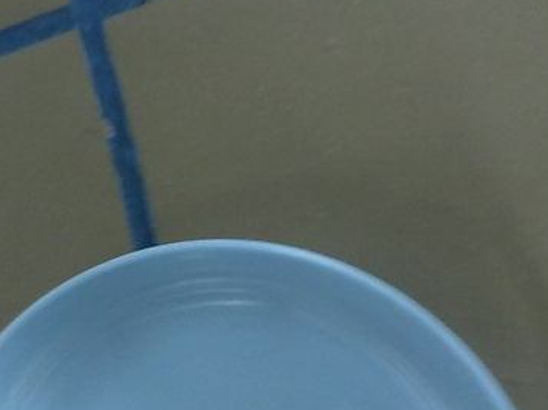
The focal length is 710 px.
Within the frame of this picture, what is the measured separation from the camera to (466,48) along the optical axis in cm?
23.8

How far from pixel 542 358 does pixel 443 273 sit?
1.56 inches

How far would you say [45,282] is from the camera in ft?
0.832

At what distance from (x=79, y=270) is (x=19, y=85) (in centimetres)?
7.2

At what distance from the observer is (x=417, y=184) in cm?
23.7

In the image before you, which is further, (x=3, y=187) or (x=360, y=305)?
(x=3, y=187)

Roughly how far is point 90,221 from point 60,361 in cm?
4.9

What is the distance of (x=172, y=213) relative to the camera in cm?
24.9

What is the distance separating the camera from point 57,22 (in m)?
0.258

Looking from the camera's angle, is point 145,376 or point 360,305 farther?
point 145,376

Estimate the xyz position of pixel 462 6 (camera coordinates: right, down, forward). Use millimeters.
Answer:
(62, -66, 239)

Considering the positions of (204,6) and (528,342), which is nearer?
(528,342)

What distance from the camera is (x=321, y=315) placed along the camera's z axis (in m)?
0.231

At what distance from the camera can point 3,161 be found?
25.8cm

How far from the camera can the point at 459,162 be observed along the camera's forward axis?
0.236m

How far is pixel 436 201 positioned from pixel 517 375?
2.39 inches

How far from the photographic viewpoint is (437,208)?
236 mm

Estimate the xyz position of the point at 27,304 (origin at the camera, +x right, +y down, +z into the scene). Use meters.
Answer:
(-0.089, 0.036, 0.254)

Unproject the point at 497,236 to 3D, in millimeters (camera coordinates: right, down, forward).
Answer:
(72, 10, 233)

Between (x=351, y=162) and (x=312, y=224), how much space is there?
24 millimetres

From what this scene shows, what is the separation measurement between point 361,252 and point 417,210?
2.3 cm
